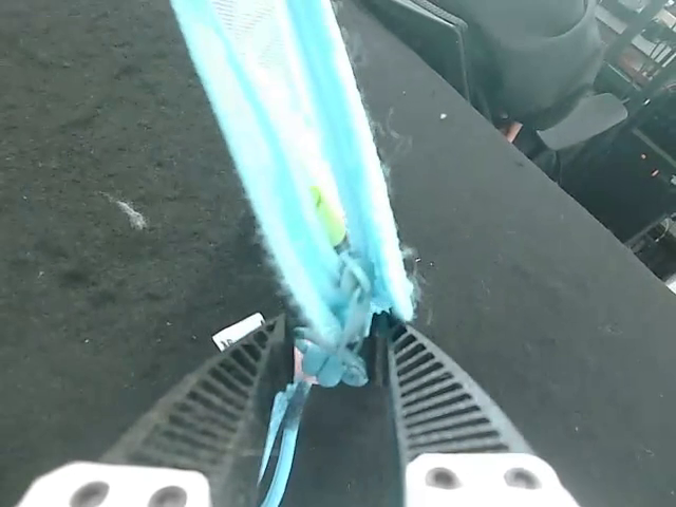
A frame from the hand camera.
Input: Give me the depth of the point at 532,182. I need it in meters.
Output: roughly 0.395 meters
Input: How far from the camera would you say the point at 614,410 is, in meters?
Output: roughly 0.295 meters
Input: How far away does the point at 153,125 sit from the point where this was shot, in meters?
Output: roughly 0.294 meters
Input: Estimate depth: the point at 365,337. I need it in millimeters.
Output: roughly 129 millimeters
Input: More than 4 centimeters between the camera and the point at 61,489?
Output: yes
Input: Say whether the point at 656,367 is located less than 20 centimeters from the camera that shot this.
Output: no
